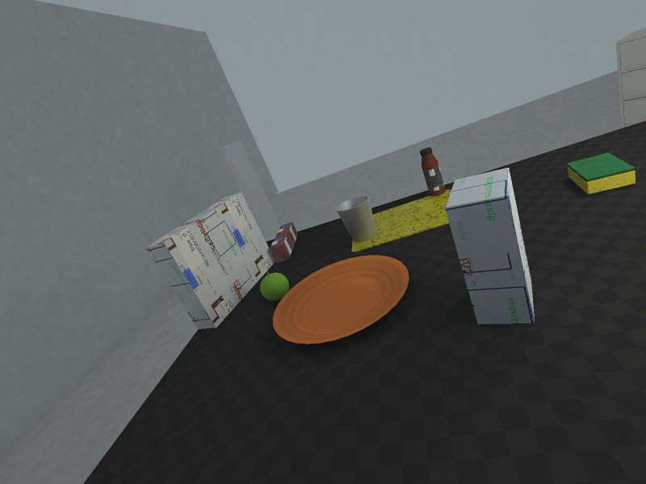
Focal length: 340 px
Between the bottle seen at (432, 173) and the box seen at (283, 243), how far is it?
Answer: ~44cm
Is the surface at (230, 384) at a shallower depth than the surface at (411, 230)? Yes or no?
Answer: yes
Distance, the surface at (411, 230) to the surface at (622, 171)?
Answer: Around 39cm, point to point.
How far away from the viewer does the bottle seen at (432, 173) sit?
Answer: Maybe 91cm.
